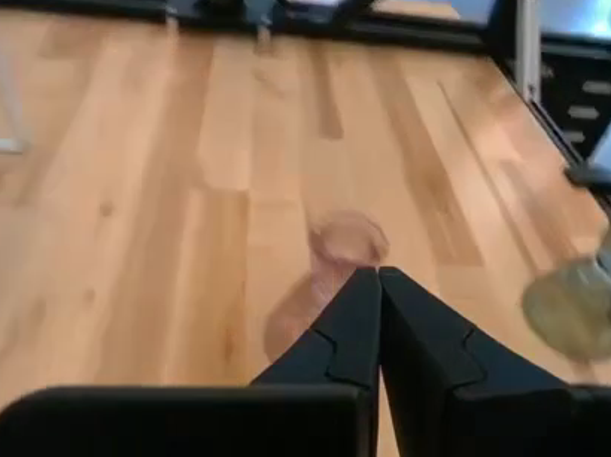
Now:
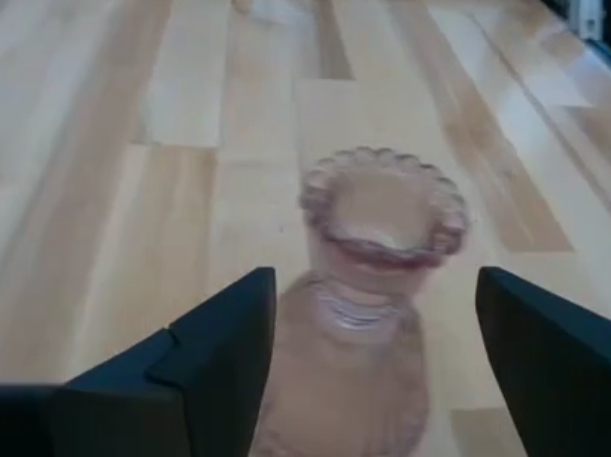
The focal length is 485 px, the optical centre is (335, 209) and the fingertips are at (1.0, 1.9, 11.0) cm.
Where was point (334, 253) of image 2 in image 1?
[323, 264]
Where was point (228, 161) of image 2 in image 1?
[257, 200]
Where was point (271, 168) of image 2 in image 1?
[285, 206]
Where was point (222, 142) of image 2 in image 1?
[252, 186]
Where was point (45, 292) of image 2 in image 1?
[152, 287]
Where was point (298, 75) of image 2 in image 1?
[304, 134]
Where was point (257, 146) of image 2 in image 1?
[275, 190]
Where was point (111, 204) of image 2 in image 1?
[183, 230]
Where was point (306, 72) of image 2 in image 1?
[309, 131]
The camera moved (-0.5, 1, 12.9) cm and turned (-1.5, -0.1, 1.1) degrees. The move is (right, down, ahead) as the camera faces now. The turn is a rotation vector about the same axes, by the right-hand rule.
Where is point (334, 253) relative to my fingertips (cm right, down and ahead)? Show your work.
Match in image 1: (323, 264)
Lens distortion: small
With the camera's turn undone = (323, 264) rotated by (1.5, 0.1, -1.1) degrees = (325, 251)
Shift in x = 325 - 334 = -9 px, too small to triangulate
Depth: about 11.9 cm
Right of the camera = (x - centre x) * depth / focal length = (334 - 335) * 11.9 / 485 = 0.0 cm
Down from the camera = (y - centre y) * depth / focal length = (253 - 209) * 11.9 / 485 = 1.1 cm
From the fingertips = (right, down, depth) - fingertips = (0.0, 1.1, 11.9) - (1.0, 1.9, 11.0) = (-1.0, -0.8, 0.9) cm
Between the fingers? maybe
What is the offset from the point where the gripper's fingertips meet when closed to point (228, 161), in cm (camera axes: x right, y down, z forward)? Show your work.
Match in image 1: (257, 200)
Lens distortion: small
With the camera's turn undone = (257, 200) rotated by (1.5, 0.1, -1.1) degrees = (258, 189)
Shift in x = 258 - 228 = 30 px
Pixels from centre = 258 - 335 = -77 px
Depth = (focal length * move right - pixels from centre * move ahead) / shift = (485 * (-0.5) - (-77) * 12.9) / 30 = (-242.5 - (-993.3)) / 30 = 750.8 / 30 = 25.0 cm
Right of the camera = (x - centre x) * depth / focal length = (228 - 335) * 25.0 / 485 = -5.5 cm
Down from the camera = (y - centre y) * depth / focal length = (161 - 209) * 25.0 / 485 = -2.5 cm
From the fingertips = (right, down, depth) - fingertips = (-5.5, -2.5, 25.0) - (1.0, 1.9, 11.0) = (-6.5, -4.4, 14.0) cm
Between the fingers? no
